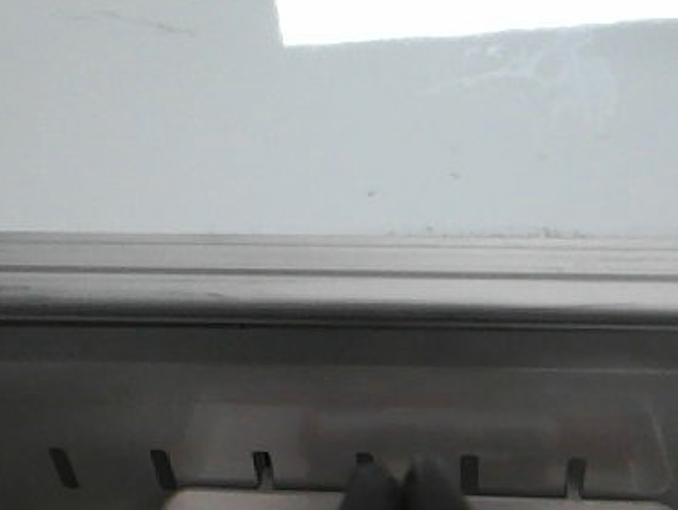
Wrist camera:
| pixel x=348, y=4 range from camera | 9.7 inches. |
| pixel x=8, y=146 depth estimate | 9.8 inches. |
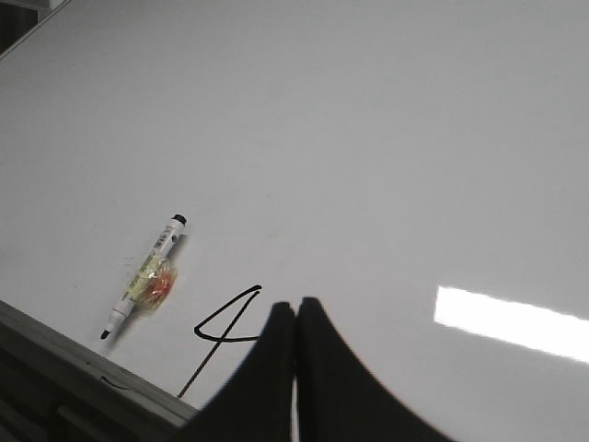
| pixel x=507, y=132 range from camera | 16.7 inches. |
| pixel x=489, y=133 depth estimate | 17.0 inches. |
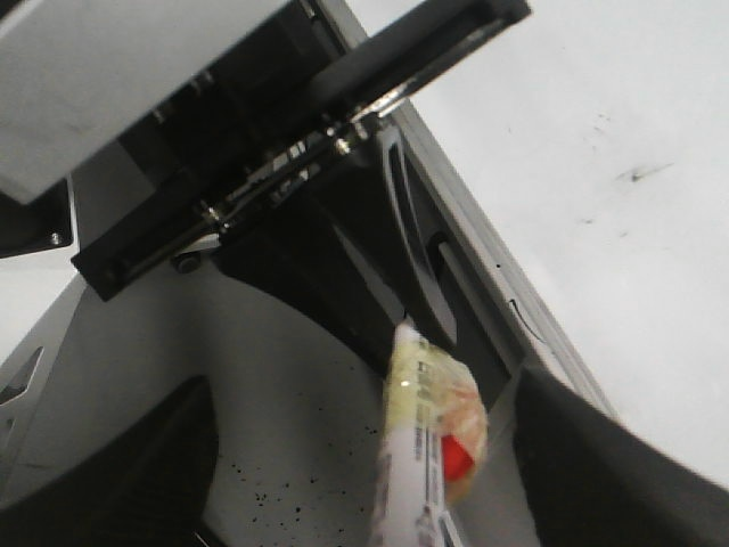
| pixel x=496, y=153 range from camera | 14.4 inches. |
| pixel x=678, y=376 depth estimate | 10.6 inches. |
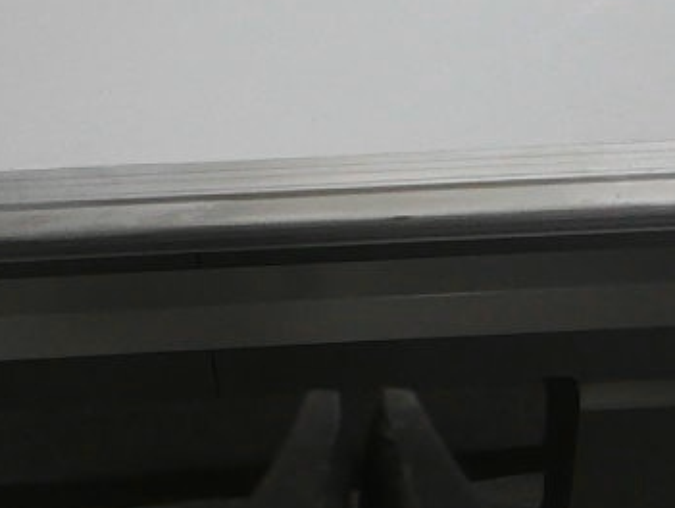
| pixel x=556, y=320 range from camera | 10.6 inches. |
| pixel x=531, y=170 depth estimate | 9.3 inches. |
